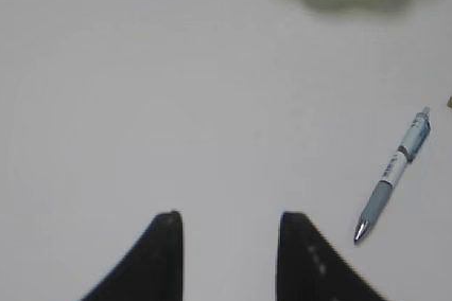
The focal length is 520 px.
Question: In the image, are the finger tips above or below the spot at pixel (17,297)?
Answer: above

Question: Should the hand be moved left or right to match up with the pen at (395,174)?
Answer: right

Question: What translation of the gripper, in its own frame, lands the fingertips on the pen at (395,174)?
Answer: right 5.3 in, down 4.7 in and forward 10.4 in

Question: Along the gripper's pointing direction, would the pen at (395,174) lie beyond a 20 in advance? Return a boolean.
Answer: false

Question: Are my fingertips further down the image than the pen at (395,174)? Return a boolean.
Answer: true

